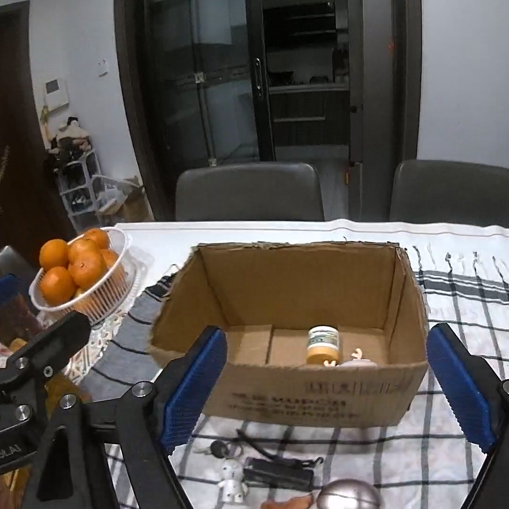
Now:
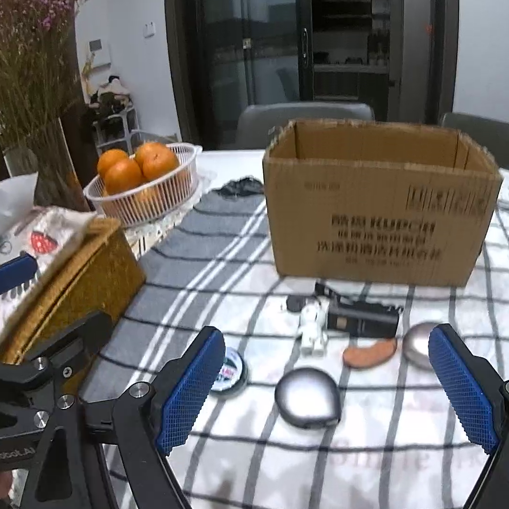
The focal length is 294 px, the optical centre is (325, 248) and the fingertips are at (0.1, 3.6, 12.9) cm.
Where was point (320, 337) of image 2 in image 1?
[239, 491]
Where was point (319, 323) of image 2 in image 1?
[237, 480]
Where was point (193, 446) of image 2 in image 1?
out of view
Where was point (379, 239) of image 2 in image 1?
[287, 408]
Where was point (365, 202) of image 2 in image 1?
[261, 389]
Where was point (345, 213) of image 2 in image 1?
[244, 392]
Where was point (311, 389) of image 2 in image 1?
out of view
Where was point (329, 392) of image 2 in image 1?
out of view
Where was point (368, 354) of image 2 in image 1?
out of view
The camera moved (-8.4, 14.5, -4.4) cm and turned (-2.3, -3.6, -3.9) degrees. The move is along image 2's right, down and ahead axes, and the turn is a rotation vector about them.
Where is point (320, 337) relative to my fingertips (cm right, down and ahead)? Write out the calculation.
In image 1: (239, 491)
Lens distortion: too large to triangulate
Estimated depth ~ 26.7 cm
Right of the camera ~ -0.4 cm
Down from the camera ~ 8.3 cm
Offset = (right, down, depth) - fingertips = (-0.4, 8.3, 26.7) - (0.1, 3.6, 12.9) = (-0.5, 4.7, 13.8) cm
Is that point where the fingertips would close? no
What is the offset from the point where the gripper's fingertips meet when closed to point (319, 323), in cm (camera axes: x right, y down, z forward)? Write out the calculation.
In image 1: (237, 480)
Lens distortion: too large to triangulate
Estimated depth ~ 27.5 cm
Right of the camera ~ -0.6 cm
Down from the camera ~ 7.2 cm
Offset = (right, down, depth) - fingertips = (-0.6, 7.2, 27.5) - (0.1, 3.6, 12.9) = (-0.7, 3.6, 14.6) cm
Is that point where the fingertips would close? no
